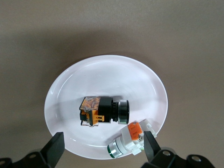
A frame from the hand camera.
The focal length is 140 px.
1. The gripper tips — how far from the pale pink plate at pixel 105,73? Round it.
8 cm
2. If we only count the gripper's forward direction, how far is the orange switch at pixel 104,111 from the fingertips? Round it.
2 cm
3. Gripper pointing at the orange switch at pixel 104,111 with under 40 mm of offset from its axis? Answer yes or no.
yes
